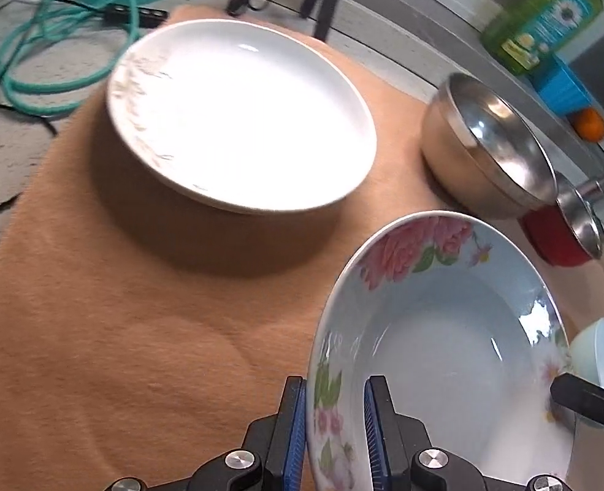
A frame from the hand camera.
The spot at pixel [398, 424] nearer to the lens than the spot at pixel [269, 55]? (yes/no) Yes
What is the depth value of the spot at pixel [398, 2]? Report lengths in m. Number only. 0.400
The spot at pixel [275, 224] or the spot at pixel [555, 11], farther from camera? spot at pixel [555, 11]
